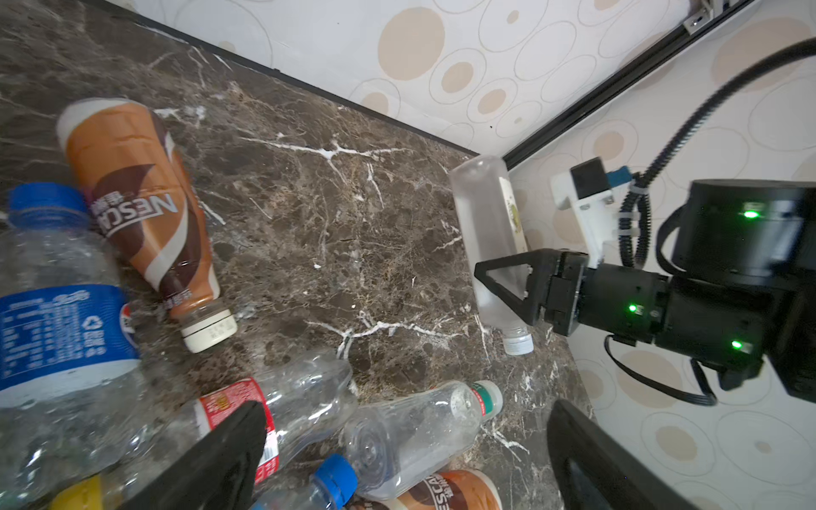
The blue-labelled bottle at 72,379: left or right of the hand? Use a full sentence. With respect to the fingers, the blue-labelled bottle at 72,379 is located on the left.
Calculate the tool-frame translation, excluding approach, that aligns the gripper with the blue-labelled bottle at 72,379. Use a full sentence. The in-plane displacement from the gripper axis to the blue-labelled bottle at 72,379 amounts to 15.9 cm to the left and 2.4 cm down.
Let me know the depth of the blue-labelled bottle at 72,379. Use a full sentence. The z-distance from the camera to the blue-labelled bottle at 72,379 is 13.7 cm.
